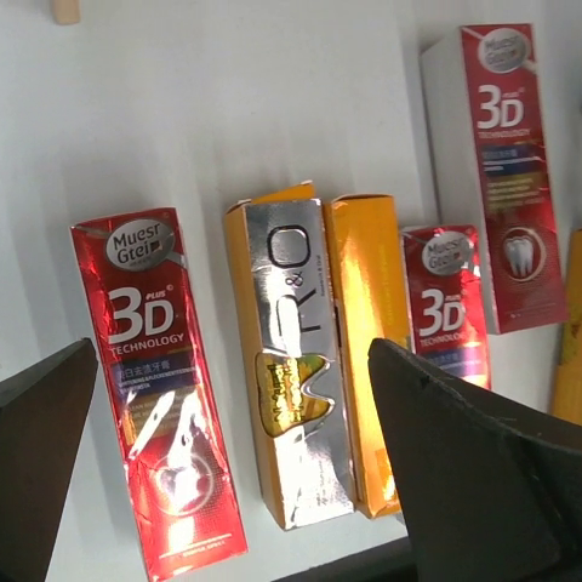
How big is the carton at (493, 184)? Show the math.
Physical size: about 19.3 cm
Opposite edges: (474, 26), (512, 330)
Apparent size = sqrt((512 - 474)^2 + (330 - 26)^2) = 306 px
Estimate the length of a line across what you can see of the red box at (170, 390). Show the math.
Physical size: about 5.2 cm
Opposite edges: (112, 403), (209, 382)
Apparent size = sqrt((209 - 112)^2 + (403 - 382)^2) = 99 px
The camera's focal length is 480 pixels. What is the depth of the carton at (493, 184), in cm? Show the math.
Distance from the camera = focal length * physical size / apparent size = 480 * 19.3 / 306 = 30.3 cm
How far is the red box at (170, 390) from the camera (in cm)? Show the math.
Distance from the camera = focal length * physical size / apparent size = 480 * 5.2 / 99 = 25.2 cm
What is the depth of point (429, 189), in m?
0.331
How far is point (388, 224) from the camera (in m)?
0.272
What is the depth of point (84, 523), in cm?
28.0
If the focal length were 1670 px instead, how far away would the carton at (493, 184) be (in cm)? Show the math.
Distance from the camera = focal length * physical size / apparent size = 1670 * 19.3 / 306 = 105.3 cm
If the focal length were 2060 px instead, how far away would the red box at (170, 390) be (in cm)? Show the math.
Distance from the camera = focal length * physical size / apparent size = 2060 * 5.2 / 99 = 108.2 cm
